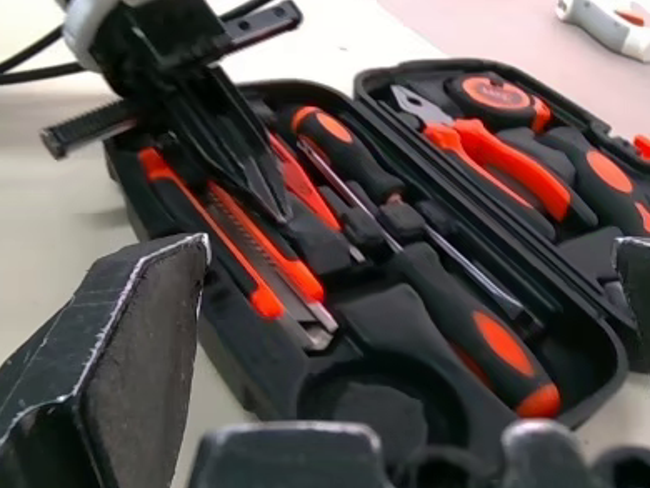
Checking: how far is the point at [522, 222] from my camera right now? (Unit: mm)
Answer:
About 307 mm.
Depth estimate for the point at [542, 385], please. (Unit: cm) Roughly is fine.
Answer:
24 cm or so.
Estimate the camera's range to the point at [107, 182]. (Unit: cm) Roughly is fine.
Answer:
Its depth is about 32 cm.
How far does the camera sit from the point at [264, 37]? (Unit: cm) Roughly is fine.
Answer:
Depth: 29 cm.
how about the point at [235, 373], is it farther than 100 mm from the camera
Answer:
Yes
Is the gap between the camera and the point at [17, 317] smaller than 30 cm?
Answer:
Yes
